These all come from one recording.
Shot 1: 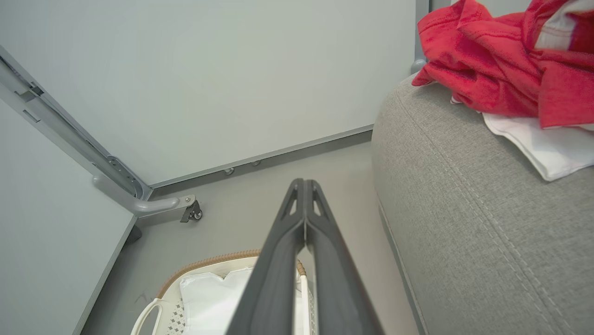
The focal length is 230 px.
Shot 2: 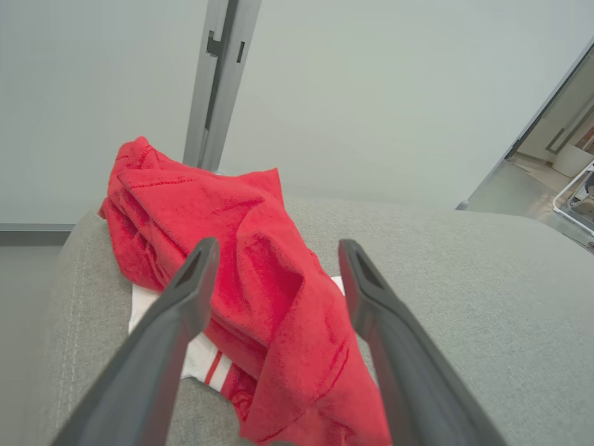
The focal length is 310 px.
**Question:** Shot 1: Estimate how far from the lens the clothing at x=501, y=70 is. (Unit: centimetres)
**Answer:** I'd estimate 19.3 cm.

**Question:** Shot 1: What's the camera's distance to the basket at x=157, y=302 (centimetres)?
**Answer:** 40.6 cm, roughly.

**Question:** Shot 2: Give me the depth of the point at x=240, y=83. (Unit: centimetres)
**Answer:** Around 56.9 cm.

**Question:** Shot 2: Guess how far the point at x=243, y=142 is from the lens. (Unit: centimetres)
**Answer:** Maybe 65.0 cm.

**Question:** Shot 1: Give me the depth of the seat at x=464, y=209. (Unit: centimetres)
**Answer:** About 19.7 cm from the camera.

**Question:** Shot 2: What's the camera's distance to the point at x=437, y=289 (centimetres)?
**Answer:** I'd say 37.6 cm.

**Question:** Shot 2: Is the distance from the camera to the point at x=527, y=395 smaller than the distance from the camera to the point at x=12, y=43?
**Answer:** Yes.

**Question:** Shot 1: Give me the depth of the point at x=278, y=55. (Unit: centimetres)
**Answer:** Close to 55.4 cm.

